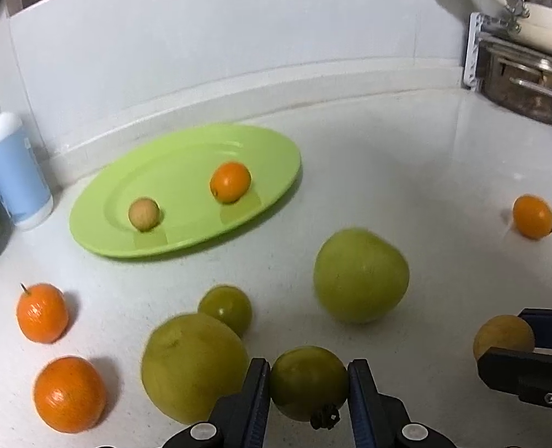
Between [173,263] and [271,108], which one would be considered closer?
[173,263]

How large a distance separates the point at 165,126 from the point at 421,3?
465 millimetres

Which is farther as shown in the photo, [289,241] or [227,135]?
[227,135]

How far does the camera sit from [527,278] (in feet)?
0.61

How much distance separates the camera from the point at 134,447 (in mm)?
130

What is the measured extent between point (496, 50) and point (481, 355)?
57.8cm

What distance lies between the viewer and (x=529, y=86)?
388 millimetres

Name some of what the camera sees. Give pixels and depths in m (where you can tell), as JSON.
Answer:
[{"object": "green plate", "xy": [180, 167], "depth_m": 0.348}, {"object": "blue pump bottle", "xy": [11, 156]}, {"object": "small green fruit", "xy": [309, 381], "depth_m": 0.101}, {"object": "small tan fruit", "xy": [143, 213], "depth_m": 0.252}, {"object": "oval orange fruit", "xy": [532, 216], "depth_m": 0.203}]

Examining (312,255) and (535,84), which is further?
(535,84)

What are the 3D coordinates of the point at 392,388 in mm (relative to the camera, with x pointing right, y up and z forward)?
(56, -78, 142)

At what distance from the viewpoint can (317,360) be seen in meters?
0.11

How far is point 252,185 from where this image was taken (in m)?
0.28

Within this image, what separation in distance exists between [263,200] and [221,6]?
29.9cm

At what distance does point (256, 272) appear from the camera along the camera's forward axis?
0.22 meters

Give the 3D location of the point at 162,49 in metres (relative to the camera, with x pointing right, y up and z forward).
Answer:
(-0.144, 0.224, 0.372)

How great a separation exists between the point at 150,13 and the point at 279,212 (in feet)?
1.01

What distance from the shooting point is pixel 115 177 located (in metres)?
0.33

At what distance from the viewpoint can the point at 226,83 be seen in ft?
1.42
